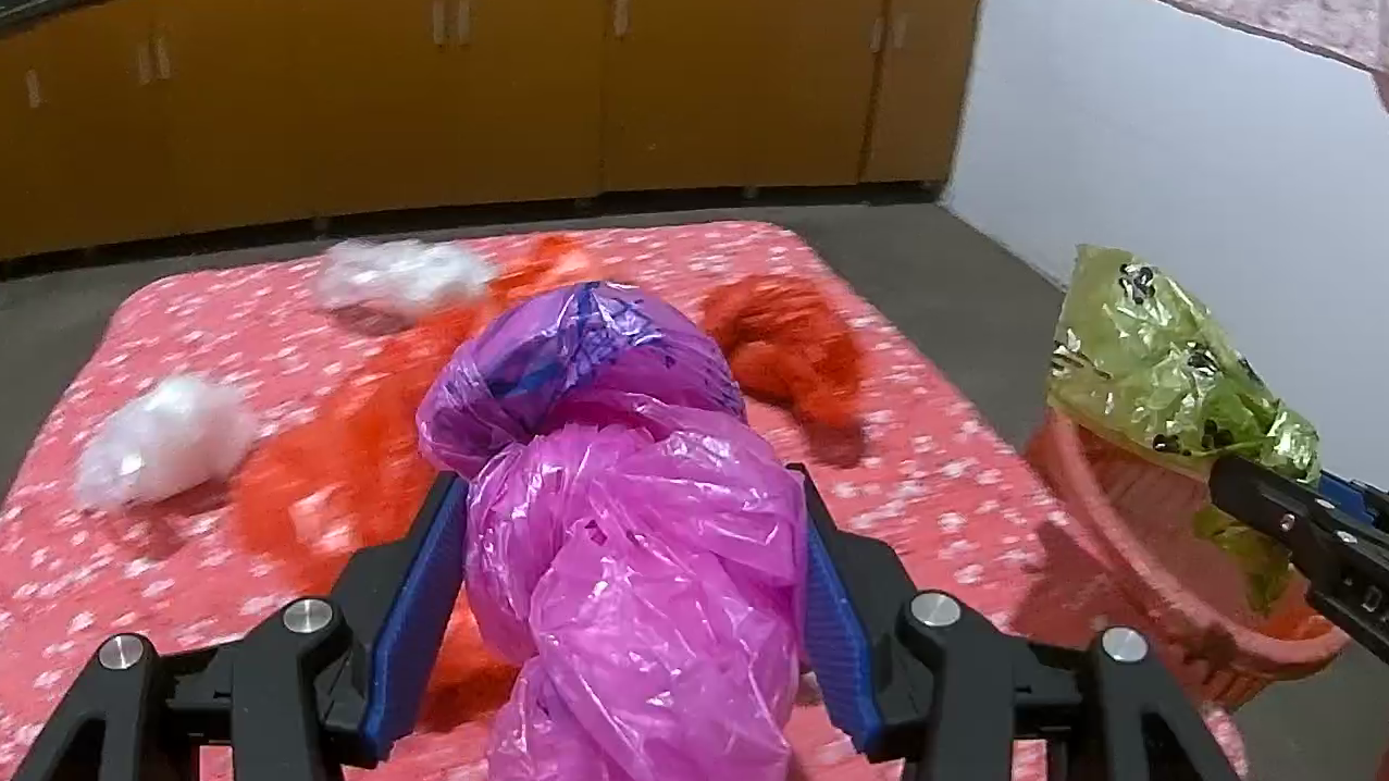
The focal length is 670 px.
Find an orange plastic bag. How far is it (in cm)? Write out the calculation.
Pixel: (786, 345)
Edge pixels: (744, 278), (854, 448)
Span in pixels = sqrt((854 - 744)^2 + (448 - 278)^2) = 202 px
True span: about 10.6 cm
Distance from the camera = focal length * true span / span in pixels = 670 * 10.6 / 202 = 35.2 cm
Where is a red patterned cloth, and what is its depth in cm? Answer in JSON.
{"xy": [974, 527], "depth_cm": 27.3}
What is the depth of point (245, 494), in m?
0.181
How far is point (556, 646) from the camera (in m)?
0.083
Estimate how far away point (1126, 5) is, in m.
1.179
